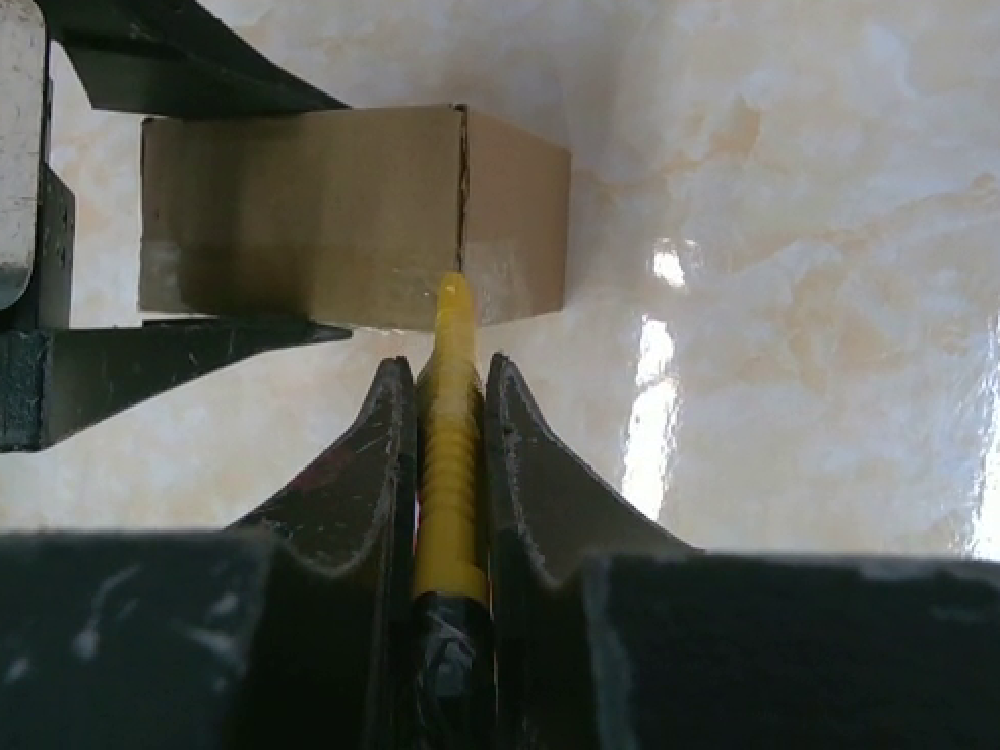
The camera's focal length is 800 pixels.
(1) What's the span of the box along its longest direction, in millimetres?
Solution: About 143 mm.
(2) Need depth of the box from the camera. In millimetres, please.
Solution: About 222 mm.
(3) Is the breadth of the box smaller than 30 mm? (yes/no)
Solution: No.
